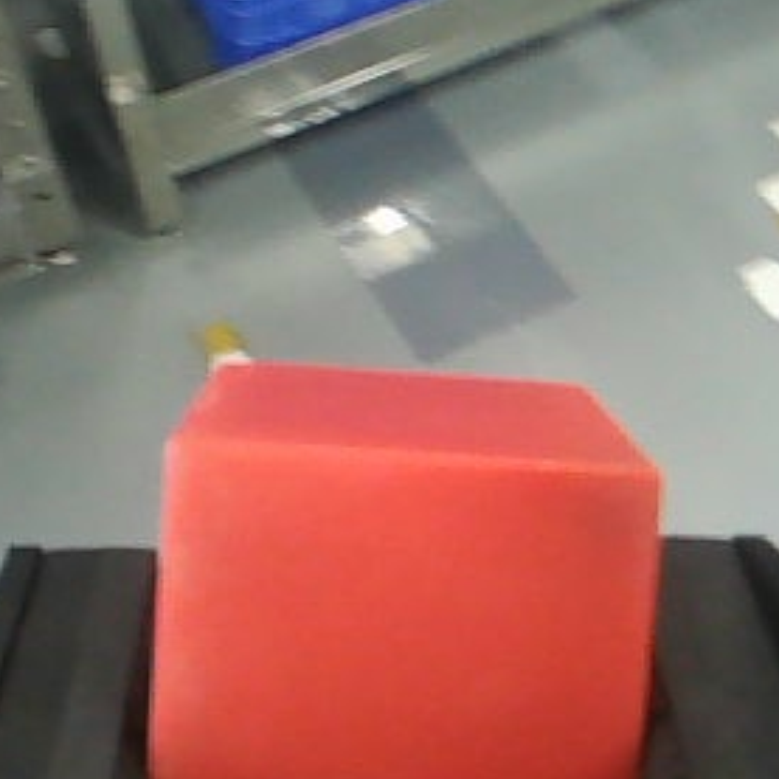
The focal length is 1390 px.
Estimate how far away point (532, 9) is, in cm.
126.8
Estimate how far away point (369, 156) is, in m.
1.356
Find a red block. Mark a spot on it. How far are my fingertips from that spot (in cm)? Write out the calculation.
Where the fingertips would meet: pixel (386, 612), depth ≈ 12.0 cm
Red block: pixel (414, 561), depth ≈ 10.1 cm
Ahead = object depth − fingertip depth = 10.1 − 12.0 = -1.9 cm
Right of the fingertips ≈ 0.2 cm
Down from the fingertips ≈ -0.9 cm
Distance = √(ahead² + right² + down²) = √((-1.9)² + 0.2² + (-0.9)²) = 2.1 cm
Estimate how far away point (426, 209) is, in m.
1.382
